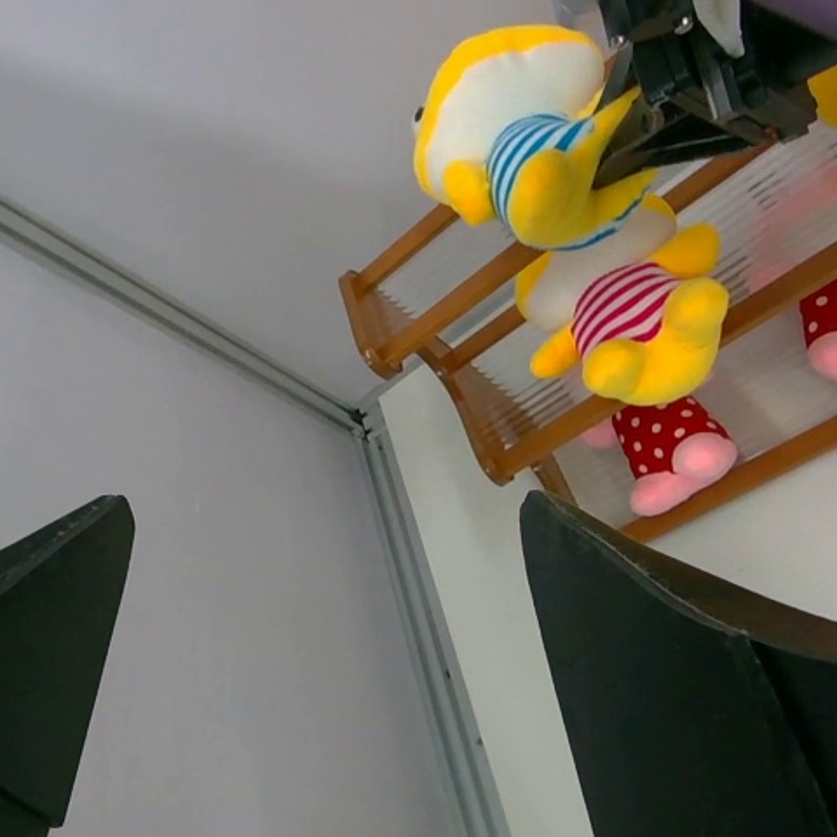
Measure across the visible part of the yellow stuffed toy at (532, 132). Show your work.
Actual span ≈ 13.7 cm
Opposite edges: (440, 67), (635, 205)
Span in pixels = √((635 − 440)² + (205 − 67)²) = 239 px
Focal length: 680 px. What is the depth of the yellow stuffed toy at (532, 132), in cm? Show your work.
Distance from the camera = focal length × actual span ÷ span in pixels = 680 × 13.7 ÷ 239 = 39.0 cm
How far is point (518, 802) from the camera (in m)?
0.58
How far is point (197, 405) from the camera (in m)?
0.73
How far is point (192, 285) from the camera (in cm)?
76.5
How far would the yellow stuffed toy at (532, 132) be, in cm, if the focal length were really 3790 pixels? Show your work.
Distance from the camera = focal length × actual span ÷ span in pixels = 3790 × 13.7 ÷ 239 = 217.3 cm
